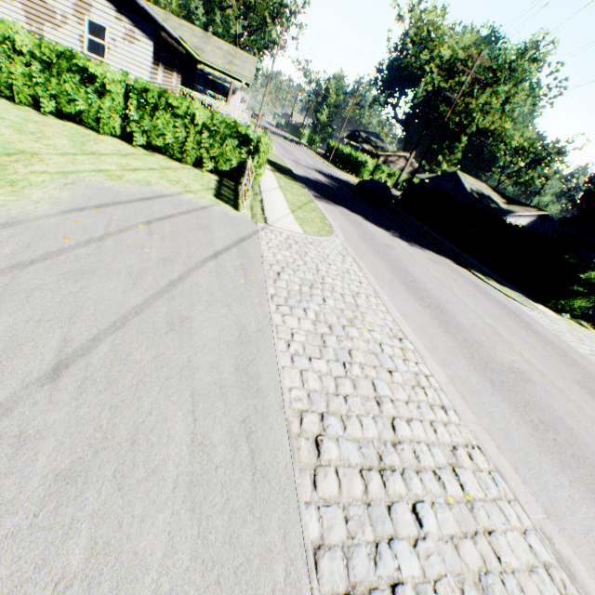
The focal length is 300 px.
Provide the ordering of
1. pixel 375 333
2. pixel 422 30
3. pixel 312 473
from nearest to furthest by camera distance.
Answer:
pixel 312 473, pixel 375 333, pixel 422 30

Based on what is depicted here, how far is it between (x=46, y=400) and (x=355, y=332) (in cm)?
480

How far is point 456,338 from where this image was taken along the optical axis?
7875mm

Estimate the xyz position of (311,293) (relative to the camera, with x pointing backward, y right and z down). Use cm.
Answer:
(-680, 33, -10)

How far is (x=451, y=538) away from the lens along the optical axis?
3172 millimetres

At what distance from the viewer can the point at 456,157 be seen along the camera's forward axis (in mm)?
72188

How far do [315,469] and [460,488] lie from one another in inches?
78.8

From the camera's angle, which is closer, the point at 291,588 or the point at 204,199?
the point at 291,588

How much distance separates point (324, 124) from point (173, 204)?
84.8m

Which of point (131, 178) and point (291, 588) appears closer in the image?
point (291, 588)

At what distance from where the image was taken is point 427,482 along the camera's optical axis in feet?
12.0

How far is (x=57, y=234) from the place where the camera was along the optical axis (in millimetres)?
5094

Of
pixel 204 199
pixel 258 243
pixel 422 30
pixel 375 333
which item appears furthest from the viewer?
pixel 422 30

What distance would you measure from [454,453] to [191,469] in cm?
360

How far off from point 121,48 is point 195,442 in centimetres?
2099

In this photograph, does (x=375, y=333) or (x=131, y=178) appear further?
(x=131, y=178)

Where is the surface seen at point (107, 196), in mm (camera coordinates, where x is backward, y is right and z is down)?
(-7066, -4516, -2396)

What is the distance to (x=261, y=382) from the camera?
4.07m

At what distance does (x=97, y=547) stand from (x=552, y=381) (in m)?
10.1

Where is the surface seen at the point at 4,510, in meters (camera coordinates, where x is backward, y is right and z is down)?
(-2.14, -2.11, 1.54)

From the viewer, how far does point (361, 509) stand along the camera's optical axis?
3104 mm

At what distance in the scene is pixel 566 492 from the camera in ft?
14.9

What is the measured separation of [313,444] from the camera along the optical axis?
355 centimetres
